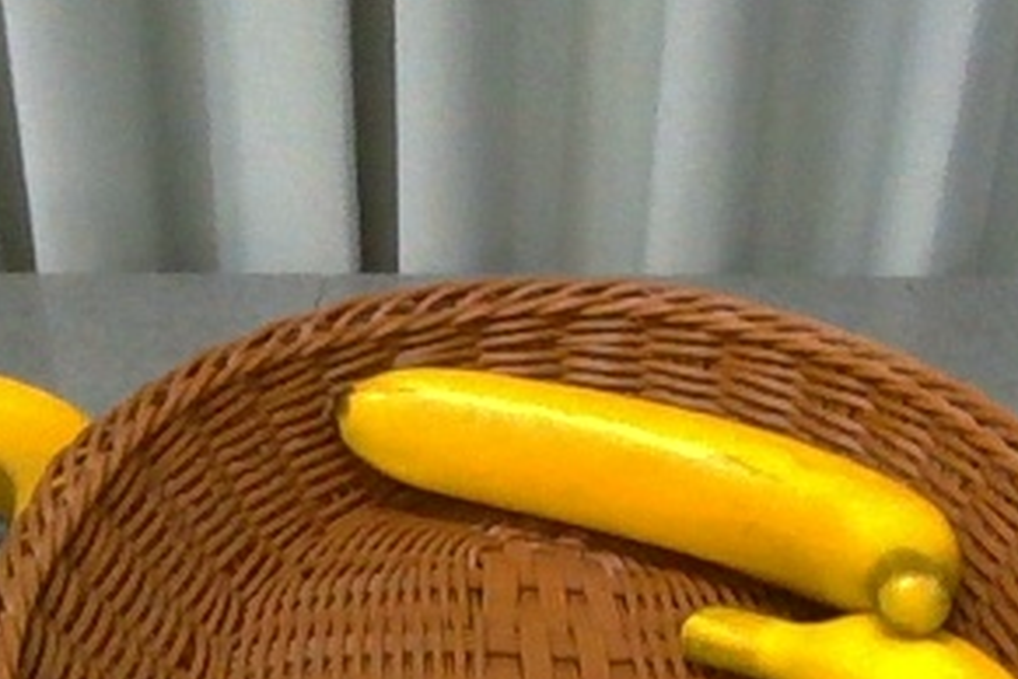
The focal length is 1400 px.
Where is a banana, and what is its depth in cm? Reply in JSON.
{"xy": [774, 509], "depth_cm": 35.5}
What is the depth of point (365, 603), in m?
0.382
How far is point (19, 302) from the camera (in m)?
0.620
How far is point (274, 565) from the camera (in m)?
0.393
